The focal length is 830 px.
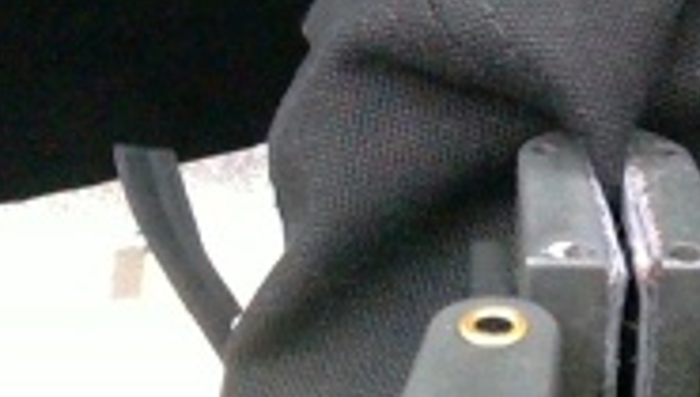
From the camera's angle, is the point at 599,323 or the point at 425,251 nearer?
the point at 599,323

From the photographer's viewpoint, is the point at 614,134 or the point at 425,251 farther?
the point at 425,251

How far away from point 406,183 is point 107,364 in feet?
1.389

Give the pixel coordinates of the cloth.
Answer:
(660, 58)

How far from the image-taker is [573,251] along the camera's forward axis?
0.079 metres

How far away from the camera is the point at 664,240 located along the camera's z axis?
7.8cm

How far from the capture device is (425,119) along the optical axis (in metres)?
0.119

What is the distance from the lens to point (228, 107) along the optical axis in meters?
1.236

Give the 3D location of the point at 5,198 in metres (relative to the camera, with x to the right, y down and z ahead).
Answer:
(-0.483, -0.004, 1.303)

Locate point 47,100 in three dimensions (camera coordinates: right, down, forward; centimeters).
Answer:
(-39.3, -13.4, 118.5)

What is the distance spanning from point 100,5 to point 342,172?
41.05 inches

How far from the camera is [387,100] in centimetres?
12.2

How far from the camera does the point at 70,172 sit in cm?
128.4

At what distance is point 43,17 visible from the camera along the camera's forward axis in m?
1.096

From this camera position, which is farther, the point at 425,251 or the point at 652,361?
the point at 425,251

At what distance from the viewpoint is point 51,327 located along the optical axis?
53.5cm

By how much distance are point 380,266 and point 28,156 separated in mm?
1205

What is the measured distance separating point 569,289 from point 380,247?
2.10 inches
